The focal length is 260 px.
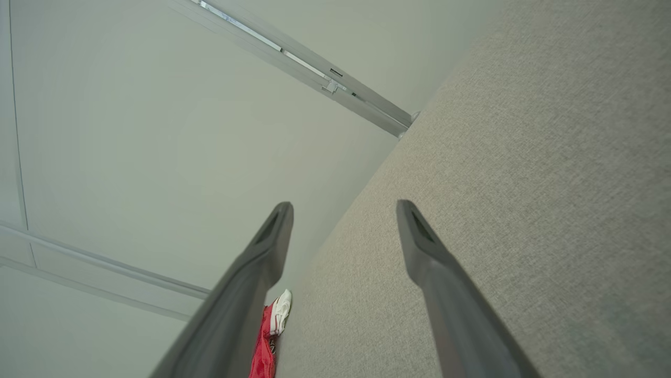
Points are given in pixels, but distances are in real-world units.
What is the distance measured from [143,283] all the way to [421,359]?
1.219 metres

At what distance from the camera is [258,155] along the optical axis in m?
0.804

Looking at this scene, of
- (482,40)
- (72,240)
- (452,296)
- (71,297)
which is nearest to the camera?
(452,296)

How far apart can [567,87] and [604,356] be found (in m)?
0.186

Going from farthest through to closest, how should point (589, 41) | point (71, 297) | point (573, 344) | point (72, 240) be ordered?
point (72, 240), point (71, 297), point (589, 41), point (573, 344)

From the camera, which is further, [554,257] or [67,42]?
[67,42]

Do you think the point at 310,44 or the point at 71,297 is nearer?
the point at 310,44

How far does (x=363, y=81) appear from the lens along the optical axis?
704 mm

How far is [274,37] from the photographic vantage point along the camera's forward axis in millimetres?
643

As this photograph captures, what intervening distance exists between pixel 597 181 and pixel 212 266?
3.842ft

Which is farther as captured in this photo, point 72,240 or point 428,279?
point 72,240

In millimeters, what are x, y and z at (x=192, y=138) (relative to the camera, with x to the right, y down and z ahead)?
(-430, -150, 770)

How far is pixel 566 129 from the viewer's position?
0.181 metres

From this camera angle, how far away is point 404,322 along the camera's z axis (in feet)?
0.793

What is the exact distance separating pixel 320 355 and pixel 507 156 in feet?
1.105

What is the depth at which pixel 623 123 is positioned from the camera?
0.493 ft

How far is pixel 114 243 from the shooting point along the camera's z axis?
980mm

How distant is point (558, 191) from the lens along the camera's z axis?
17.0cm

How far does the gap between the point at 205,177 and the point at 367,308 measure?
0.730 metres

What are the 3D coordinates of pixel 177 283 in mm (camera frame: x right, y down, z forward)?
(-678, 408, 1090)

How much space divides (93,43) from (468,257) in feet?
3.114

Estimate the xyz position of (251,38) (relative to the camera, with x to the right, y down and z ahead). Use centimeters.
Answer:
(-21.0, -37.7, 63.8)

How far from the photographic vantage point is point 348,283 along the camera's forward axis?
367 millimetres
